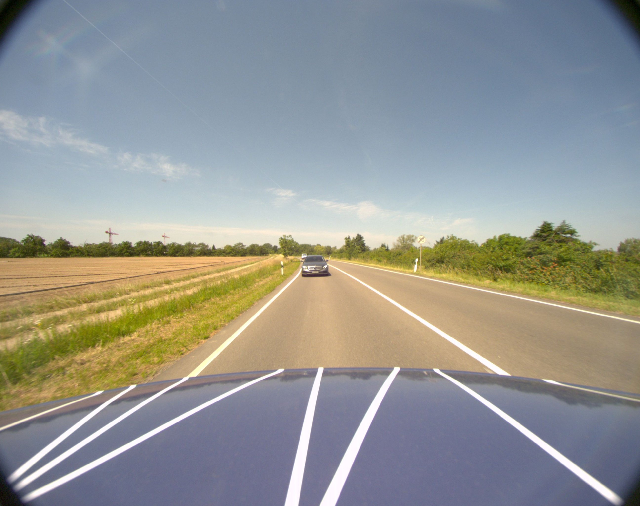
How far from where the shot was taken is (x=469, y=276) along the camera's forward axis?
13.5 meters

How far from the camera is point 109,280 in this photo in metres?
14.8

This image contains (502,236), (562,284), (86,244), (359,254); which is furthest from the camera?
(86,244)

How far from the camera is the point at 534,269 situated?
1066cm

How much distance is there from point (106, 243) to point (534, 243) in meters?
121

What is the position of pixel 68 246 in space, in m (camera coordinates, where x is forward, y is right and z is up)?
(72.55, -81.54, 3.03)

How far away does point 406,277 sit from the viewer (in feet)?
46.9

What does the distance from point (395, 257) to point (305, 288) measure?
1970 centimetres

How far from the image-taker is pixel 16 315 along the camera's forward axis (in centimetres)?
625

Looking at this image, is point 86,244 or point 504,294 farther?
point 86,244

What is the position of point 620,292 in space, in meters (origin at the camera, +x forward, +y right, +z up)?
(8.05, 10.73, -1.33)

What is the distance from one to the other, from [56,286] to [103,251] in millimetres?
85924

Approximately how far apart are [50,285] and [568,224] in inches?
2714

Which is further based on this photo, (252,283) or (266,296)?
(252,283)

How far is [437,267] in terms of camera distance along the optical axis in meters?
18.1

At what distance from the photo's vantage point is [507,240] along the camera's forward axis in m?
53.6

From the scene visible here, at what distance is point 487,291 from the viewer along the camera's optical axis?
9.11 meters

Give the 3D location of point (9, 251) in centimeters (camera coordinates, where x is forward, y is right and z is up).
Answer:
(6477, -9002, 112)

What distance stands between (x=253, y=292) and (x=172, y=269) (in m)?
19.5

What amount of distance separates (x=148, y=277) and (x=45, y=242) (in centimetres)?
8977

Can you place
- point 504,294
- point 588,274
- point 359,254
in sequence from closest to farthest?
point 504,294 → point 588,274 → point 359,254

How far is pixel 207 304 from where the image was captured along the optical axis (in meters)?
8.14

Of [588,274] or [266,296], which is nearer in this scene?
[266,296]
